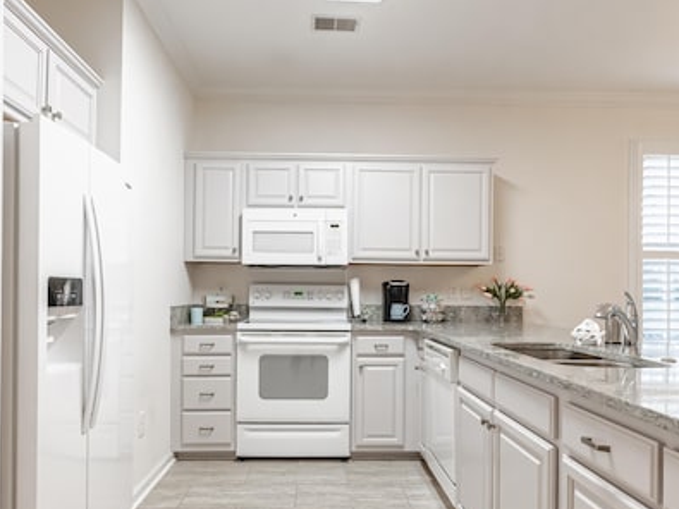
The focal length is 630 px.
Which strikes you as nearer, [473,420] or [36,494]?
[36,494]

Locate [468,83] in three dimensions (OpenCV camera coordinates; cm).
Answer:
(97, -128, 485)

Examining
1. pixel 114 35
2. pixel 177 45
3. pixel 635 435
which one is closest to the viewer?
pixel 635 435

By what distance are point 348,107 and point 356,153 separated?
0.41 meters

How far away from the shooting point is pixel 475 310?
4895 millimetres

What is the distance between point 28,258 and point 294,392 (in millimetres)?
2487

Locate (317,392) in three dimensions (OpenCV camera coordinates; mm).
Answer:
(-151, 930, 4135)

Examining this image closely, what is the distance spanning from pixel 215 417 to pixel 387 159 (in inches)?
86.3

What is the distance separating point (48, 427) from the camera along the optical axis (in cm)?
195

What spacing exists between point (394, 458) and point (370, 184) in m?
1.95

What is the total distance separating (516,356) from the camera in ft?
7.19

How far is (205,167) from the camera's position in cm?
455

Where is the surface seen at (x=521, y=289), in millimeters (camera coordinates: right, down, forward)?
(1411, 280, 4878)

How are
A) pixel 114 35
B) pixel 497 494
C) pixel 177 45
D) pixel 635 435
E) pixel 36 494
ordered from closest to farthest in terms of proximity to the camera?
pixel 635 435
pixel 36 494
pixel 497 494
pixel 114 35
pixel 177 45

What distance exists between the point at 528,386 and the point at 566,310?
10.8ft

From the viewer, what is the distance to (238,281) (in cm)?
483

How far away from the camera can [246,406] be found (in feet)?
13.4

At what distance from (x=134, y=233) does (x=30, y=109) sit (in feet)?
3.23

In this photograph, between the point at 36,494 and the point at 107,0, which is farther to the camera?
the point at 107,0

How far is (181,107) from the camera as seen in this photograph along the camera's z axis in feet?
14.8

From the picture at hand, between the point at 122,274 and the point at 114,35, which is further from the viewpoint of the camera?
the point at 114,35

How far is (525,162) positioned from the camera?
506 centimetres

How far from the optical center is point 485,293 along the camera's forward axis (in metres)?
4.92
